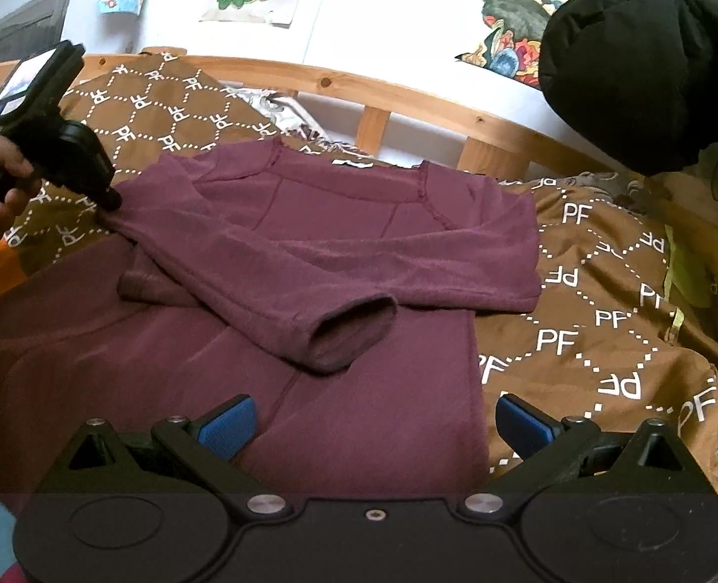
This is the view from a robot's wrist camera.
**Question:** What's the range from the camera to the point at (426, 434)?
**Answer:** The point at (426, 434) sits about 17.3 cm away.

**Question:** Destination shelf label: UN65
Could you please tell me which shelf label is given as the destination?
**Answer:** The destination shelf label is UN65.

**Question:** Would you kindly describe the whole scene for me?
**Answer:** A maroon long-sleeved garment is spread over a bed with its sleeves folded across the front. Beneath it is brown fabric with a white letter pattern, and a wooden rail runs along the back against a pale wall. A black gripper with blue pads is in the foreground, a hand holds a black device at the left, and a rounded black object is at the upper right.

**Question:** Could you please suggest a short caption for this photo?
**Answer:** Maroon top laid out on a bed

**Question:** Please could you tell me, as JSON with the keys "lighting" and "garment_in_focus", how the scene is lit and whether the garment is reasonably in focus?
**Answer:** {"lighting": "soft and fairly even", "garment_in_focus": true}

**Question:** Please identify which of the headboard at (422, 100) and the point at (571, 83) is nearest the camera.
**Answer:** The point at (571, 83) sits closer.

